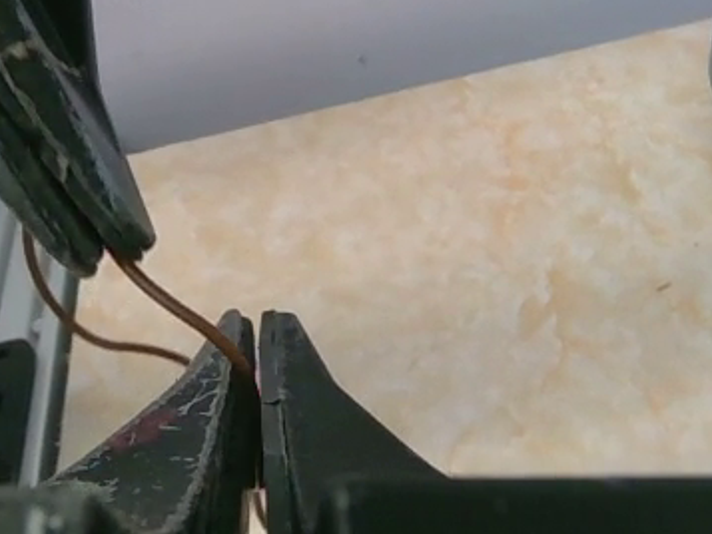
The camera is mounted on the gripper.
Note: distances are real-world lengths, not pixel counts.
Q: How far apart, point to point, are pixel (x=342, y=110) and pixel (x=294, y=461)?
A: ~20.5 in
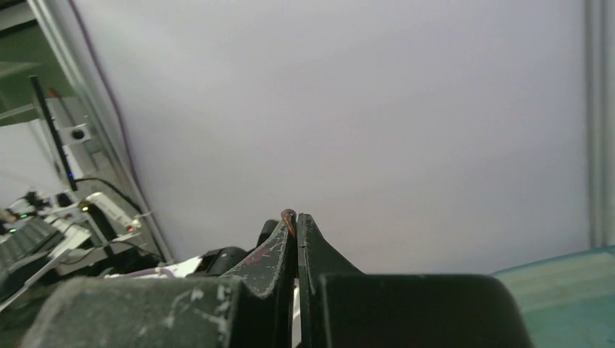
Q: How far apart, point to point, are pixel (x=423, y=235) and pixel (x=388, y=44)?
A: ~17.4 in
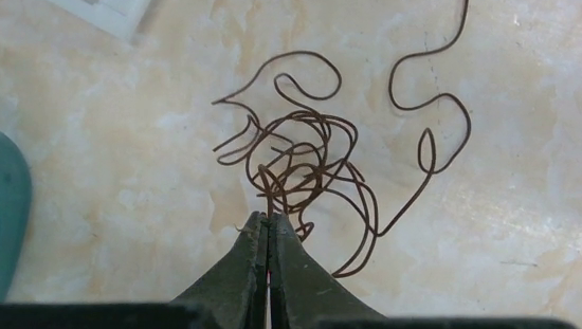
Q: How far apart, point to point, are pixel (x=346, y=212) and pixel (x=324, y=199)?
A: ~0.7 in
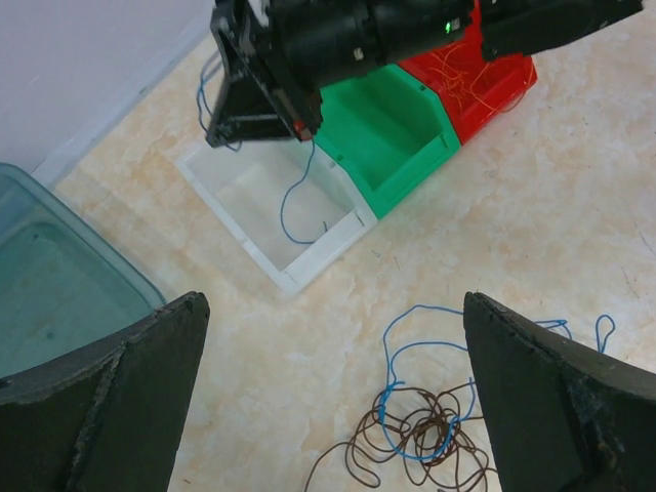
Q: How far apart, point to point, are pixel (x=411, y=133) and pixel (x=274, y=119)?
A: ~8.9 in
